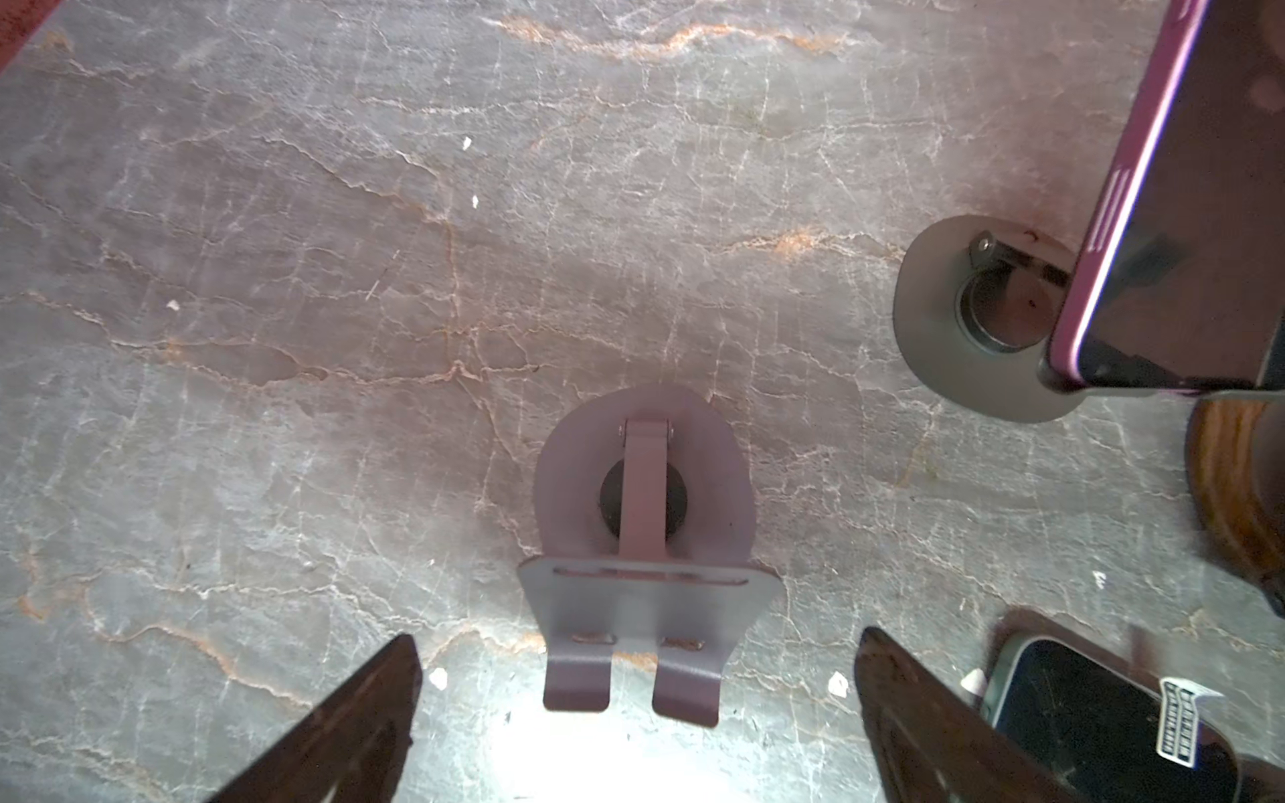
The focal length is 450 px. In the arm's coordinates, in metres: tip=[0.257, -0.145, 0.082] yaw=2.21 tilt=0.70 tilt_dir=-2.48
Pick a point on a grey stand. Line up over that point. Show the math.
Grey stand: pixel (984, 274)
Spot straight below the gripper: (637, 595)
Error right in the image: about 0.142 m
Error up in the image: about 0.115 m
Image right, in the arm's axes = (cos(yaw), sin(yaw)) = (cos(2.21), sin(2.21)) = (-0.597, 0.803)
Image up, in the arm's axes = (-sin(yaw), cos(yaw)) = (-0.803, -0.597)
Move = error right * image right + error up * image up = 0.142 * (-0.597, 0.803) + 0.115 * (-0.803, -0.597) = (-0.177, 0.045) m
Target = tip + move = (0.257, -0.145) + (-0.177, 0.045) = (0.080, -0.100) m
Distance to move = sqrt((-0.177)^2 + 0.045^2) = 0.183 m
Lined up before moving (within 0.02 m)? 0.183 >= 0.02, so no
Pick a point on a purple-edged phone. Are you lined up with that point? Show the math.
Purple-edged phone: pixel (1171, 319)
Spot straight below the gripper: (637, 595)
Error right in the image: about 0.140 m
Error up in the image: about 0.073 m
Image right, in the arm's axes = (cos(yaw), sin(yaw)) = (cos(2.21), sin(2.21)) = (-0.597, 0.803)
Image up, in the arm's axes = (-sin(yaw), cos(yaw)) = (-0.803, -0.597)
Move = error right * image right + error up * image up = 0.140 * (-0.597, 0.803) + 0.073 * (-0.803, -0.597) = (-0.142, 0.069) m
Target = tip + move = (0.257, -0.145) + (-0.142, 0.069) = (0.115, -0.076) m
Distance to move = sqrt((-0.142)^2 + 0.069^2) = 0.158 m
Lined up (within 0.02 m)? 0.158 >= 0.02, so no
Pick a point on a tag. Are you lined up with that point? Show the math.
Tag: pixel (1175, 715)
Spot straight below the gripper: (637, 595)
Error right in the image: about 0.177 m
Error up in the image: about -0.034 m
Image right, in the arm's axes = (cos(yaw), sin(yaw)) = (cos(2.21), sin(2.21)) = (-0.597, 0.803)
Image up, in the arm's axes = (-sin(yaw), cos(yaw)) = (-0.803, -0.597)
Move = error right * image right + error up * image up = 0.177 * (-0.597, 0.803) + (-0.034) * (-0.803, -0.597) = (-0.078, 0.162) m
Target = tip + move = (0.257, -0.145) + (-0.078, 0.162) = (0.179, 0.017) m
Distance to move = sqrt((-0.078)^2 + 0.162^2) = 0.180 m
Lined up (within 0.02 m)? 0.180 >= 0.02, so no
